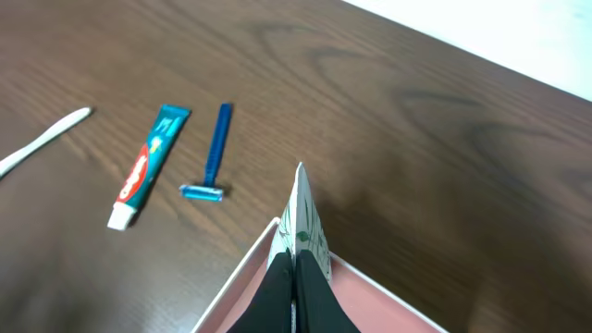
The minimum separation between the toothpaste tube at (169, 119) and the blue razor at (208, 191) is 32 millimetres.
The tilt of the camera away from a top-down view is 20°.
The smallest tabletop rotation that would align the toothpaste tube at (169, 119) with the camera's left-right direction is 73°.
